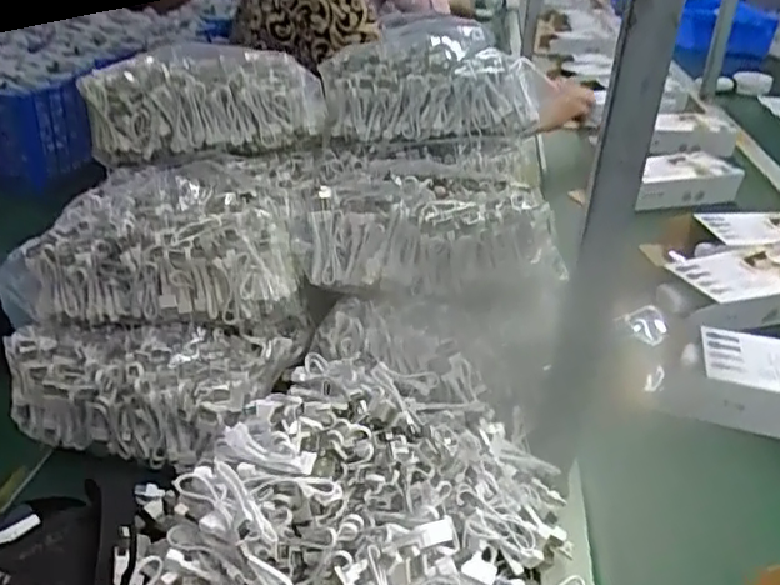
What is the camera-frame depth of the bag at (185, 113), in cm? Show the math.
Edges: (87, 112), (321, 87)
Physical size parallel to the image plane ≈ 24.4 cm
Apparent size = sqrt((321 - 87)^2 + (112 - 87)^2) = 235 px
Focal length ≈ 720 px
Distance from the camera = focal length * physical size / apparent size = 720 * 24.4 / 235 = 74.8 cm
